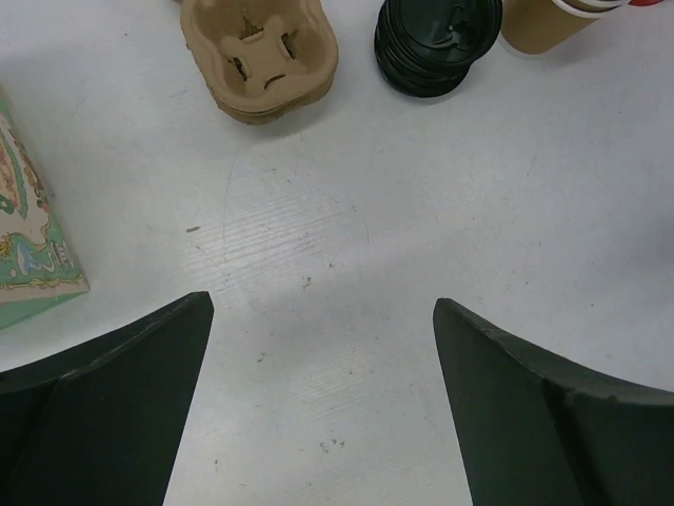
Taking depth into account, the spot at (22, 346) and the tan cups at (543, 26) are 0.530 metres apart.
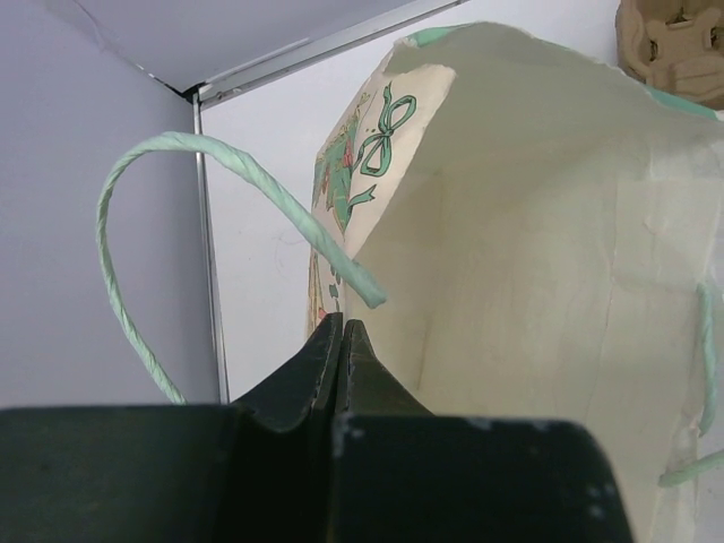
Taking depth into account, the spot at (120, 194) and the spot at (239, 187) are 0.142 metres apart.
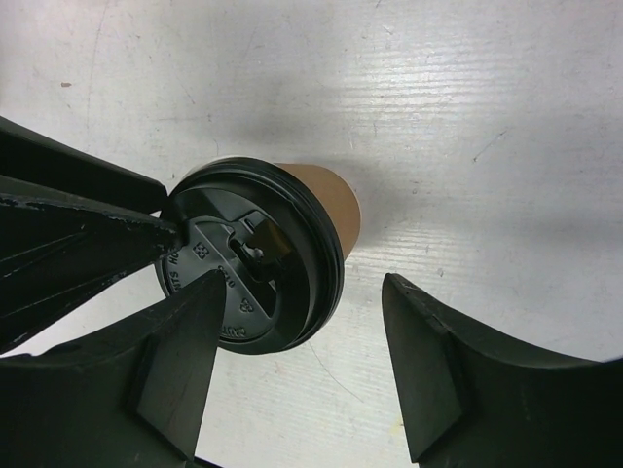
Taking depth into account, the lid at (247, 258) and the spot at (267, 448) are 0.249 metres apart.
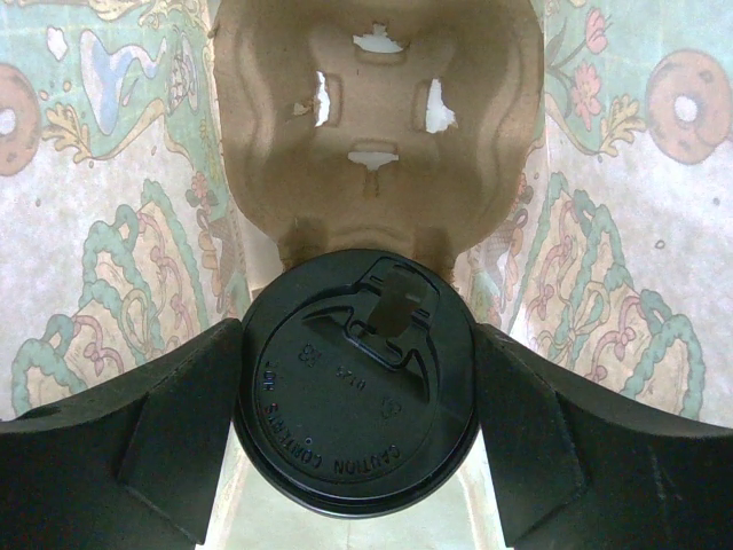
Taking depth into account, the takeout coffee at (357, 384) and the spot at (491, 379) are 0.042 metres apart.
